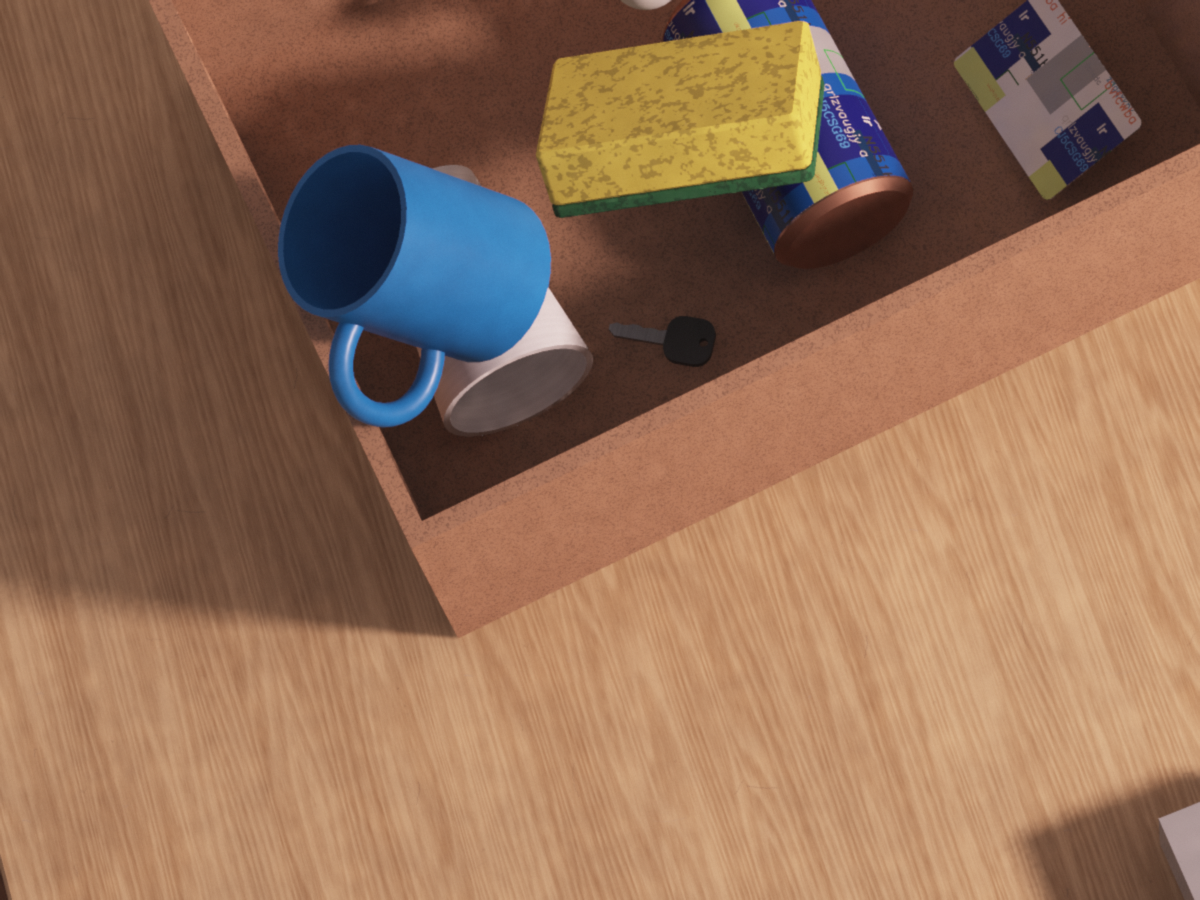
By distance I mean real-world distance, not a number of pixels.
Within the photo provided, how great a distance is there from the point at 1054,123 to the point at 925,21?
0.084 m

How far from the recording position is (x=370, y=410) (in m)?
1.824

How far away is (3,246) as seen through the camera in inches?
79.45

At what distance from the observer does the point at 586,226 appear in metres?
1.981

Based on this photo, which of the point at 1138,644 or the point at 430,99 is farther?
the point at 430,99

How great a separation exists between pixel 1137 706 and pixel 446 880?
0.980 ft

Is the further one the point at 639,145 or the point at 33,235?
the point at 33,235

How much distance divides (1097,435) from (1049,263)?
0.105m

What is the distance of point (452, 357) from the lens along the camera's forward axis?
6.110 feet

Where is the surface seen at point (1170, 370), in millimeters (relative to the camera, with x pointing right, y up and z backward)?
(244, 34, -1926)

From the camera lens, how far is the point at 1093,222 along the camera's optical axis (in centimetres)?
183.0

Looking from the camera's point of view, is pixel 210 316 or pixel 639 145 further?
pixel 210 316

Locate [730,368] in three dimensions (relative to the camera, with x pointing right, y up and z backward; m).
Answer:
(0.057, 0.035, -1.949)

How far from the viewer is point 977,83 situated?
1.975 meters

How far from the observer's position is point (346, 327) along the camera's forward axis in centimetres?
181.2

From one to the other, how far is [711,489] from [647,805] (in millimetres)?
136

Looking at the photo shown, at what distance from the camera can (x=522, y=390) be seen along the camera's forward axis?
1953 mm
